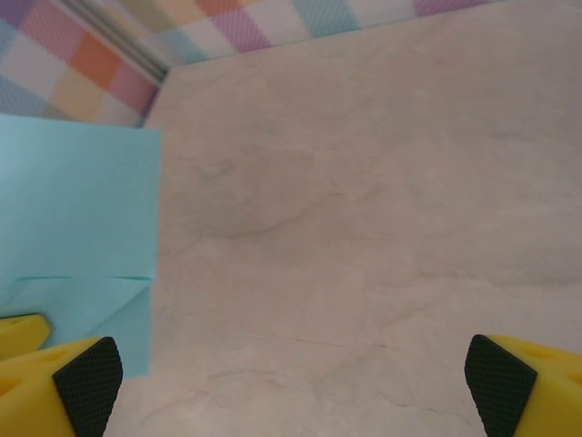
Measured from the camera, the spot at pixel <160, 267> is 58.0 cm away.
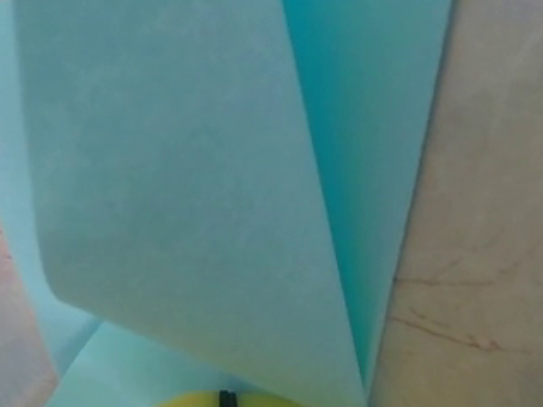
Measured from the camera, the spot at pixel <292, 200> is 6.8 cm away.
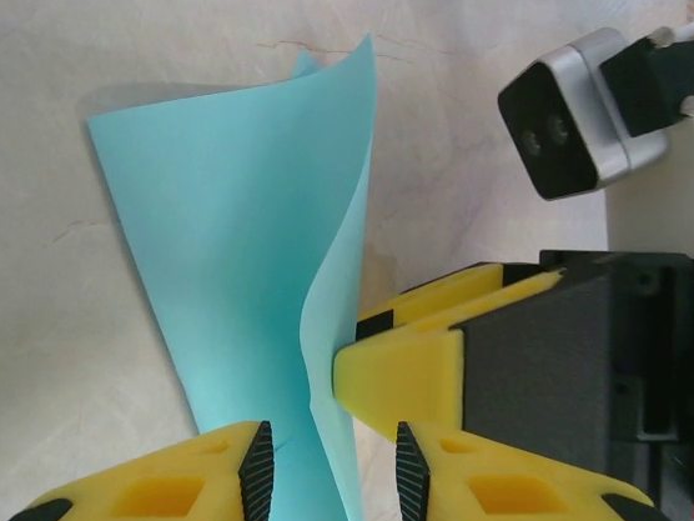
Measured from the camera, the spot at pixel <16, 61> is 9.5 cm away.
